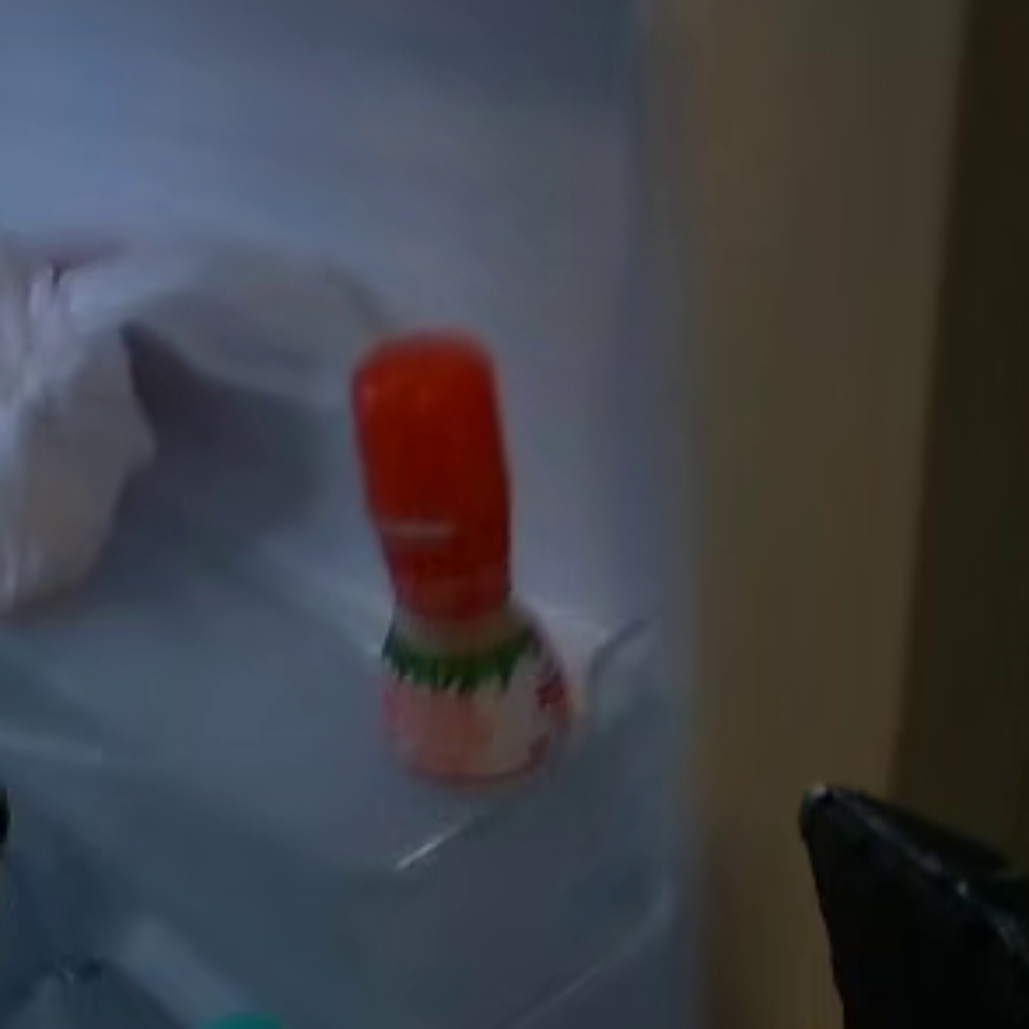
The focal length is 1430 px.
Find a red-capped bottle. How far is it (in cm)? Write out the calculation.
Location: (477, 684)
Edge pixels: (438, 333), (484, 778)
Apparent size = √((484 - 438)² + (778 - 333)²) = 447 px
Real size ≈ 7.9 cm
Depth = focal length × real size / apparent size = 1430 × 7.9 / 447 = 25.3 cm
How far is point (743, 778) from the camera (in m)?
0.201
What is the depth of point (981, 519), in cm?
17.3
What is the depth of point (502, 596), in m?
0.250
